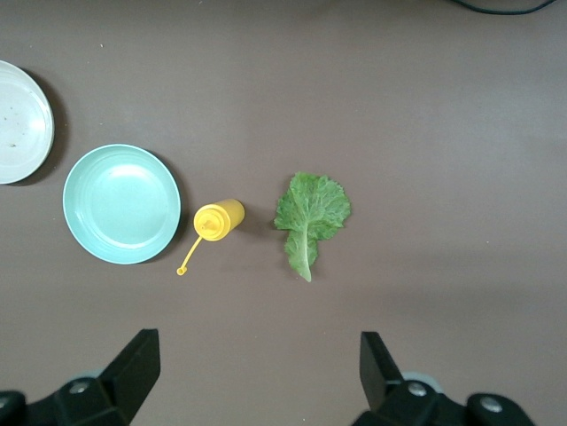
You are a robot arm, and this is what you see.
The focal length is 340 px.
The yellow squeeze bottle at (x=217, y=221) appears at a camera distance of 43.1 centimeters.
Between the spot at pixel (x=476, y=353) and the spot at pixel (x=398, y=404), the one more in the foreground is the spot at pixel (x=398, y=404).
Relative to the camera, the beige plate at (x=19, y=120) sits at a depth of 56.4 centimeters.
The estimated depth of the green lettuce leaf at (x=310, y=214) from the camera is 55.6 centimeters.
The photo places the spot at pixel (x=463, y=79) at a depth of 54.0 centimeters.
